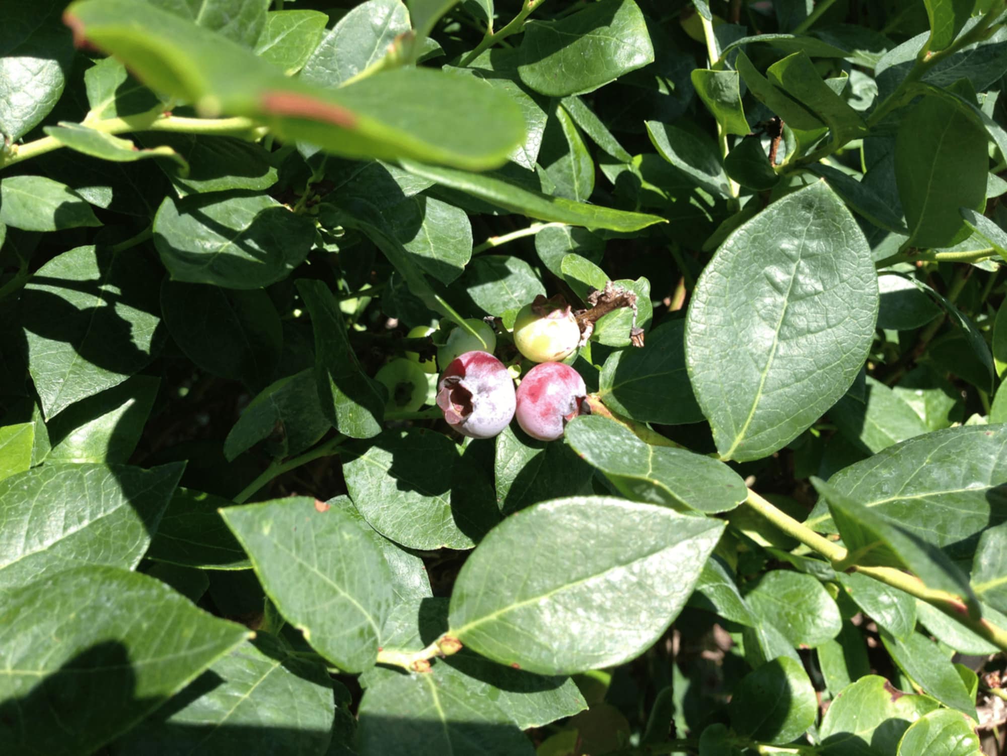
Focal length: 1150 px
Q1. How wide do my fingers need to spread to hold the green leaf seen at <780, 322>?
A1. 0.028 m

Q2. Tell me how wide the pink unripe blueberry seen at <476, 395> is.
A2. 0.013 m

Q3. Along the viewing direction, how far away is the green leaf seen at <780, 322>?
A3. 0.178 m

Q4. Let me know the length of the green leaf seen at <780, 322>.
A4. 0.044 m

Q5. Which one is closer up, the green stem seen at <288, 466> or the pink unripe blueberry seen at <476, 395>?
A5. the pink unripe blueberry

